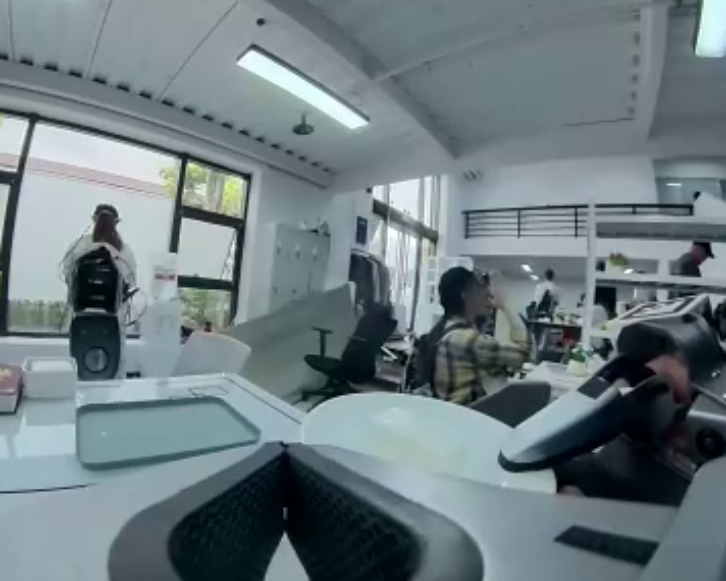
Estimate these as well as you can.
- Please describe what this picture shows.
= The picture shows a bright indoor workspace in which a dark gripper is positioned over a white table, with people and office furniture in the background.
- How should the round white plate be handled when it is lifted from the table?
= It should be gripped firmly by the rim and kept level as it is raised.
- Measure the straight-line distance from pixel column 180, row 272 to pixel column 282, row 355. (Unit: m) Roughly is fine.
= 1.6
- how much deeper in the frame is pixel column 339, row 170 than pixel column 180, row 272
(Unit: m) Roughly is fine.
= 1.3
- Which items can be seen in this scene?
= A flat tray, a round white plate, a dark gripper, chairs, lockers, hanging clothes and several people are visible.
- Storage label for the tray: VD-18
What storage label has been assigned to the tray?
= VD-18
